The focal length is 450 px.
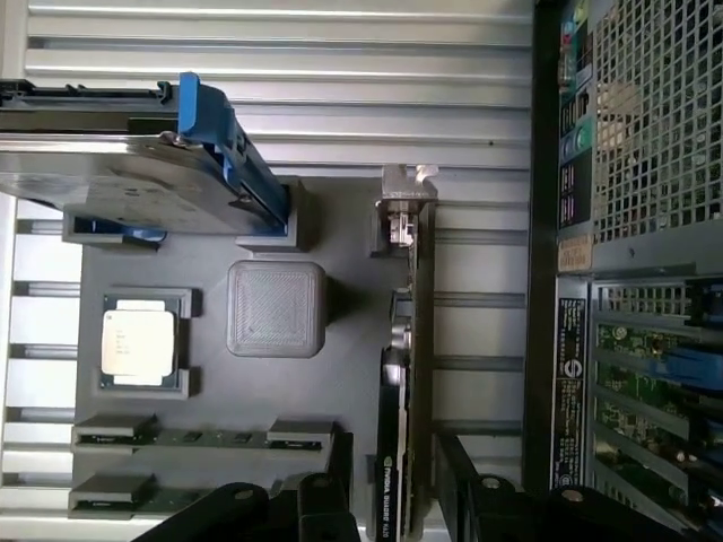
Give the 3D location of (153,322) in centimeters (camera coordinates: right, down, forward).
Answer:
(-11.9, 2.6, 25.3)

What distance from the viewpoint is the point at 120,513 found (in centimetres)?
23.8

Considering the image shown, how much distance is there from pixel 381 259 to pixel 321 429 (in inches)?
4.09

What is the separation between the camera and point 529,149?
10.80 inches

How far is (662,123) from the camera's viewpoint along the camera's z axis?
0.550 ft

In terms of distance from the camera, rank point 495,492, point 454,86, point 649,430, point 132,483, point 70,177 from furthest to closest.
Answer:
point 454,86
point 132,483
point 649,430
point 70,177
point 495,492

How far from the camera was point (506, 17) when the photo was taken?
27.8 cm

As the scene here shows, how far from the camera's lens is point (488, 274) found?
27.3 centimetres

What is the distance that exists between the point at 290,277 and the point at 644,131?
0.156 m

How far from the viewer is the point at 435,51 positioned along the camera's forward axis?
279mm

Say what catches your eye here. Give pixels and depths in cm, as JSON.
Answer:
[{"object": "grey fixture tray", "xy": [351, 373], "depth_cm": 26.6}, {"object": "square processor chip", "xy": [141, 342], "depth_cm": 25.3}, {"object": "gpu", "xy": [408, 363], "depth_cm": 19.6}, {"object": "grey square block", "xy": [276, 309], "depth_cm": 12.9}]

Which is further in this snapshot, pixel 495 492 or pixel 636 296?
pixel 636 296

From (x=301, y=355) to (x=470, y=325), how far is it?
0.165 meters

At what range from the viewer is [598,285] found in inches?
9.40

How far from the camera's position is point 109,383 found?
0.256m

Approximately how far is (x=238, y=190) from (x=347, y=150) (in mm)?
132

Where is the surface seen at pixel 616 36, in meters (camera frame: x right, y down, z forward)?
(0.117, -0.110, 0.201)

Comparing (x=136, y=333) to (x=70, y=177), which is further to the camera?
(x=136, y=333)
